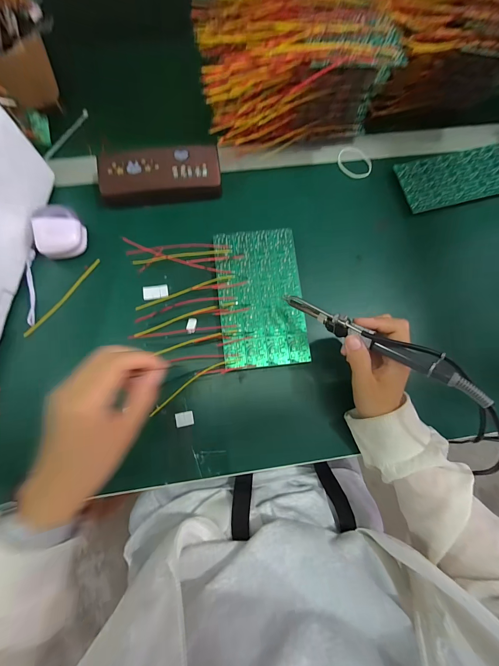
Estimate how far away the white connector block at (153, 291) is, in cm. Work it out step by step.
Opposite edges: (142, 294), (168, 291)
Actual size parallel to the image plane ≈ 3.3 cm
Apparent size = √((168 − 142)² + (294 − 291)²) = 26 px
Focal length ≈ 290 px
Distance from the camera = focal length × actual size ÷ apparent size = 290 × 3.3 ÷ 26 = 36.8 cm
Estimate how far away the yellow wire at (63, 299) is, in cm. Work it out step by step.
Opposite edges: (100, 260), (25, 338)
Actual size parallel to the image plane ≈ 13.3 cm
Apparent size = √((100 − 25)² + (338 − 260)²) = 108 px
Distance from the camera = focal length × actual size ÷ apparent size = 290 × 13.3 ÷ 108 = 35.7 cm
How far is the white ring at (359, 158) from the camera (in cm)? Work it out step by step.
Opposite edges: (336, 163), (371, 163)
Actual size parallel to the image plane ≈ 5.1 cm
Apparent size = 371 − 336 = 35 px
Distance from the camera = focal length × actual size ÷ apparent size = 290 × 5.1 ÷ 35 = 42.3 cm
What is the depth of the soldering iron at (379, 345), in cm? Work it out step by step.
Opposite edges: (285, 298), (492, 400)
Actual size parallel to the image plane ≈ 21.9 cm
Apparent size = √((492 − 285)² + (400 − 298)²) = 231 px
Distance from the camera = focal length × actual size ÷ apparent size = 290 × 21.9 ÷ 231 = 27.5 cm
